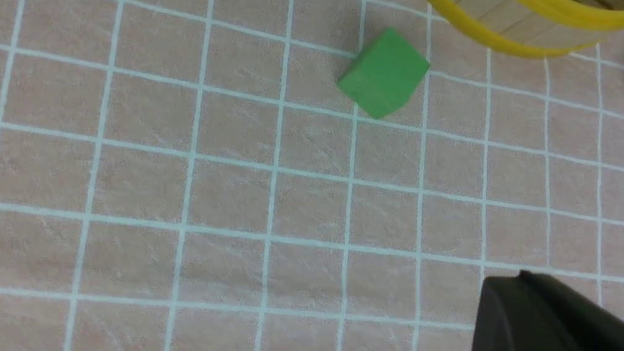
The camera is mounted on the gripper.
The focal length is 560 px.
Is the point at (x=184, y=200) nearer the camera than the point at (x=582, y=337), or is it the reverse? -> The point at (x=582, y=337)
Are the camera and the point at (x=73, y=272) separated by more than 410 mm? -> No
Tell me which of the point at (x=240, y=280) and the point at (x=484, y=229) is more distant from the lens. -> The point at (x=484, y=229)
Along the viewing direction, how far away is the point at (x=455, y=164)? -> 375 mm
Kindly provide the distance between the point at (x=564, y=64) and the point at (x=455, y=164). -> 129 mm
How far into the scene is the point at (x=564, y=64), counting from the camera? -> 423 mm
